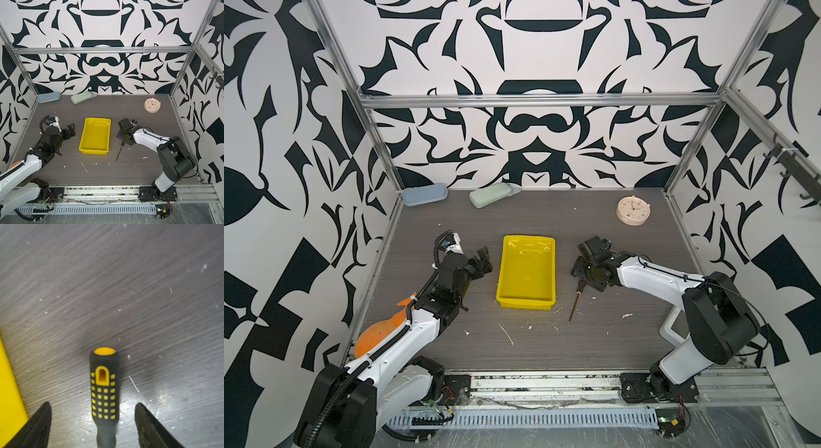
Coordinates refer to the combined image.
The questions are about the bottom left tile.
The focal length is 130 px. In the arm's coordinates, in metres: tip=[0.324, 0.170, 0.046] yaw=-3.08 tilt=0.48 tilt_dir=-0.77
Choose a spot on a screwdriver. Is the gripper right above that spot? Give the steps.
Screwdriver: pixel (104, 390)
Spot straight below the gripper: (98, 399)
Gap right in the picture ≈ 0.004 m
Gap up in the picture ≈ 0.008 m
Picture right, in the arm's axes = (cos(yaw), sin(yaw)) = (cos(-3.08), sin(-3.08)) = (-0.998, -0.062)
Picture up, in the arm's axes = (-sin(yaw), cos(yaw)) = (0.062, -0.998)
Move = gap right × picture right + gap up × picture up = 0.004 × (-0.998, -0.062) + 0.008 × (0.062, -0.998) = (-0.003, -0.008) m
Goal = tip + move = (0.324, 0.170) + (-0.003, -0.008) = (0.321, 0.162) m
Length of the move = √((-0.003)² + (-0.008)²) = 0.009 m
Lined up (within 0.02 m)? 0.009 < 0.02, so yes
